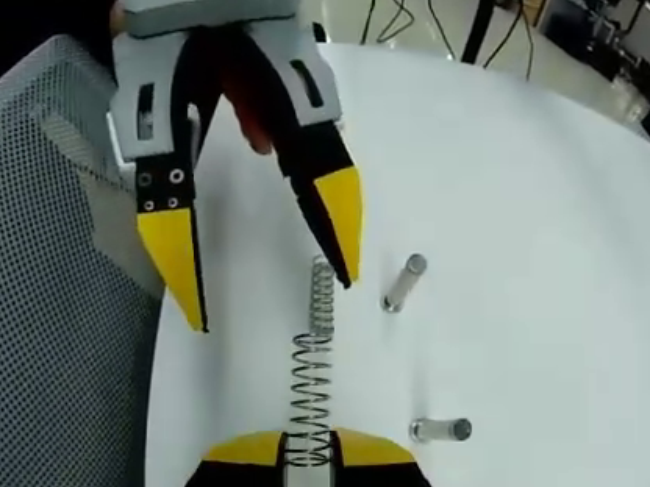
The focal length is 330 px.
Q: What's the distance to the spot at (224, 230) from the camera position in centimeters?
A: 25.0
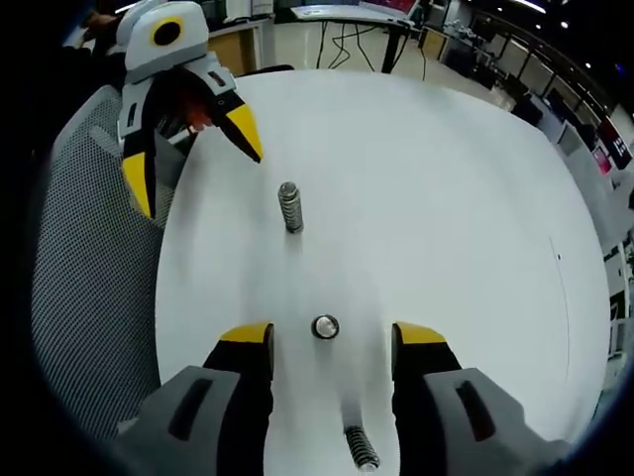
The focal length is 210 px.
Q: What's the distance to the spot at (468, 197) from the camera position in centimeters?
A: 22.5
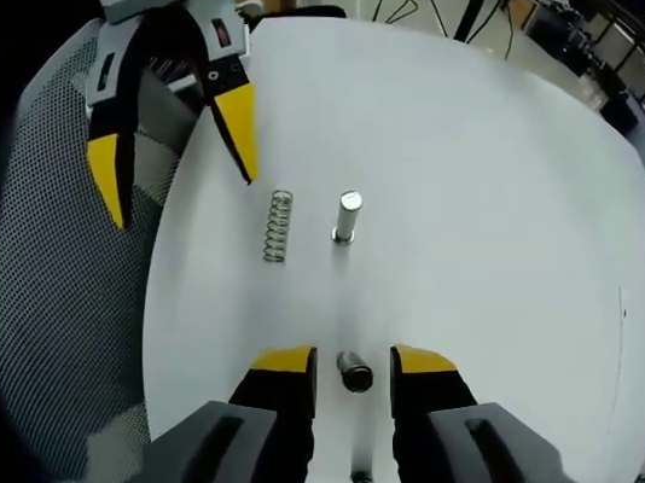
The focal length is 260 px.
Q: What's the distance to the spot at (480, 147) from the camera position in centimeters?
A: 22.7
